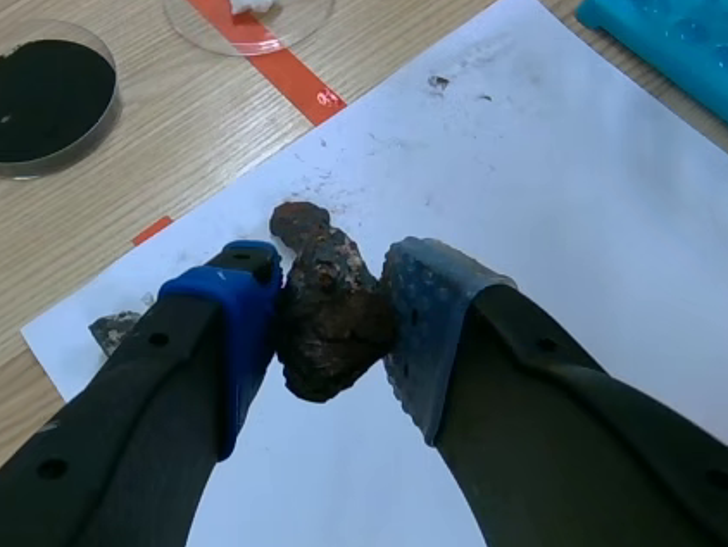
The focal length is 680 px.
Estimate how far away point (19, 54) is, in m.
0.348
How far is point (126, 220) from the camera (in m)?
0.305
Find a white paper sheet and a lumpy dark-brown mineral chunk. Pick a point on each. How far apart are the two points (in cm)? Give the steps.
White paper sheet: pixel (540, 244), depth ≈ 29.1 cm
Lumpy dark-brown mineral chunk: pixel (320, 302), depth ≈ 14.0 cm
Offset in the image plane ≈ 10.8 cm
Depth offset = 29.1 - 14.0 = 15.1 cm
Straight-line distance = √(offset in the image plane² + depth offset²) = √(10.8² + 15.1²) = 18.6 cm
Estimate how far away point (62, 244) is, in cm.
30.1
